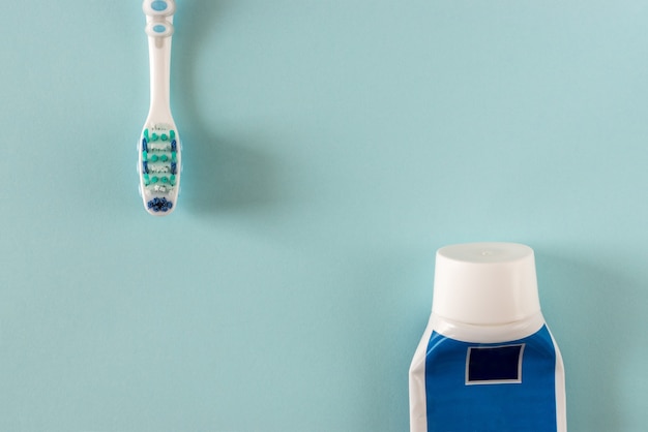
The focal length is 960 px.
How much distance separates the camera from the toothbrush bristle at <159, 167>? Report lengths in inches.
12.0 in.
Along the viewing direction, how far away is the white screw cap? Report lengths in inches.
11.8 in.
what is distance of point <46, 20> to the camera
Report lengths in inches.
12.3 in.
From the camera, how far is point <238, 192>? Report lengths in inches.
12.6 in.
Now find how far the white screw cap at <486, 283> is from the toothbrush bristle at <159, 167>. Report lengths in inches.
4.3 in.
